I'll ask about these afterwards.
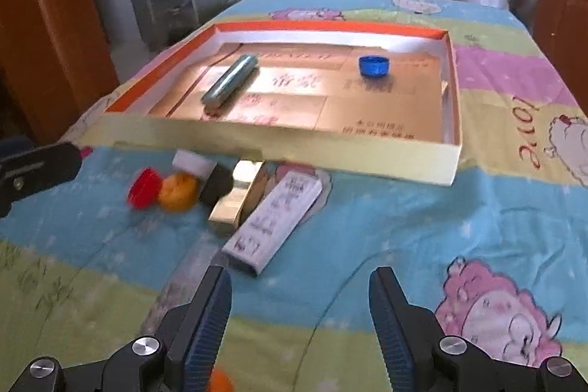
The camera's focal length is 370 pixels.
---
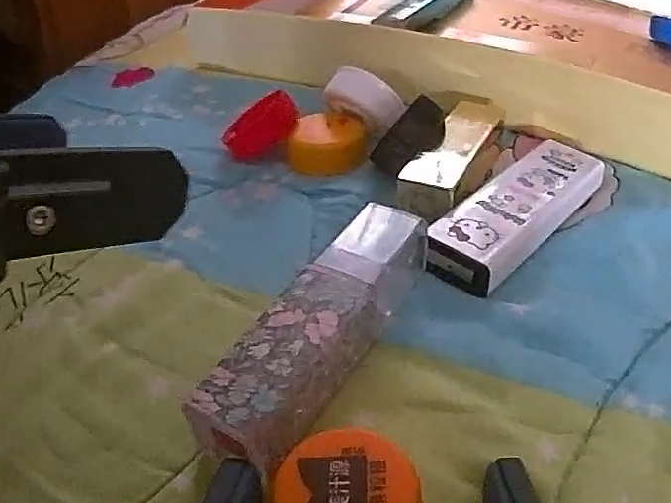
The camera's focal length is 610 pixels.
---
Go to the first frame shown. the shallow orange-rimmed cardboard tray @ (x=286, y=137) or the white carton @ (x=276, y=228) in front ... The white carton
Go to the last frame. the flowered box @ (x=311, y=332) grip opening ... 2.5 cm
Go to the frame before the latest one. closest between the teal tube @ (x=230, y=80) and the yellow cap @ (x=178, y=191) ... The yellow cap
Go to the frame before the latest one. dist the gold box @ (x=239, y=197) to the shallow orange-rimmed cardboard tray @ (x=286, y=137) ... 5.5 cm
